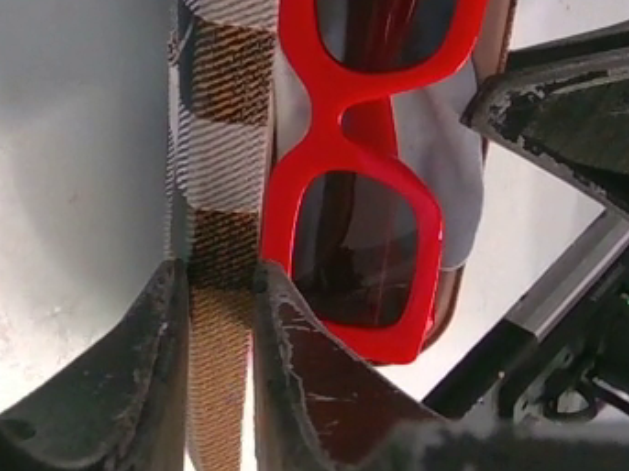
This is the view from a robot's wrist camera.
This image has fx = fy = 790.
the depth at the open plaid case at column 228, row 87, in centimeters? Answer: 12.6 cm
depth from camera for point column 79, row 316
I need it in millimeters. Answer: 192 mm
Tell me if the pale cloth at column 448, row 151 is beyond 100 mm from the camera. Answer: yes
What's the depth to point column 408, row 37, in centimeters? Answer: 16.6 cm
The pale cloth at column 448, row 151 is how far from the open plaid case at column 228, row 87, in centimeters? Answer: 8.4 cm
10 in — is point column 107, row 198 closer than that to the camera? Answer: yes
